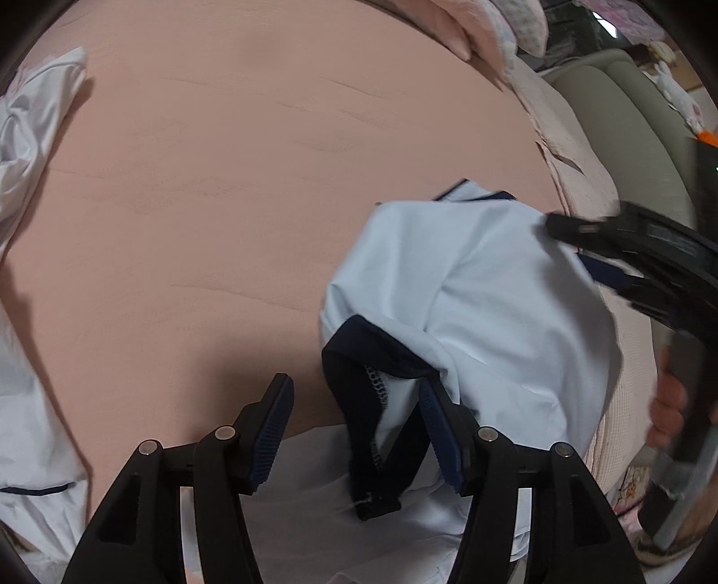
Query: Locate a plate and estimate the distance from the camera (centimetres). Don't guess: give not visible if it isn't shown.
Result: not visible
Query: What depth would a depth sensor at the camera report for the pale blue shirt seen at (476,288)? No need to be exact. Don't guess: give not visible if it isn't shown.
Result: about 15 centimeters
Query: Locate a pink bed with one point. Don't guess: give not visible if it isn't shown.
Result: (252,188)
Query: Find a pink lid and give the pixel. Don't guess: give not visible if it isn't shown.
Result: not visible
